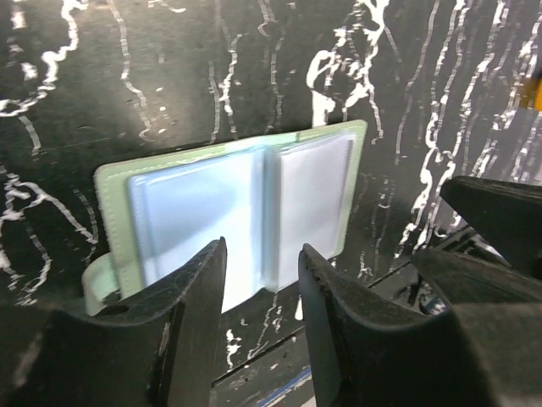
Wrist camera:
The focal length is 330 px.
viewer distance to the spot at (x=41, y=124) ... 11 cm
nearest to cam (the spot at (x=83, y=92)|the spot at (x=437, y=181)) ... the spot at (x=83, y=92)
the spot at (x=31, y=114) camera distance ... 11 cm
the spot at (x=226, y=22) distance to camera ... 14 cm
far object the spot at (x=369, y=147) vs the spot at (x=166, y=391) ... the spot at (x=369, y=147)
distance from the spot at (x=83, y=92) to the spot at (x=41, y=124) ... 2 cm
